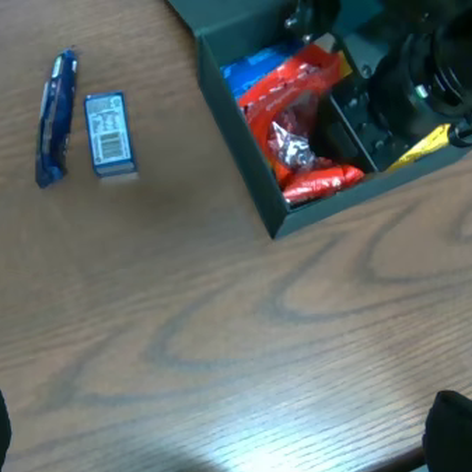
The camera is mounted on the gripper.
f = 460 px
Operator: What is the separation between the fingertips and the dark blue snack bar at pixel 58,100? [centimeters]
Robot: 41.6
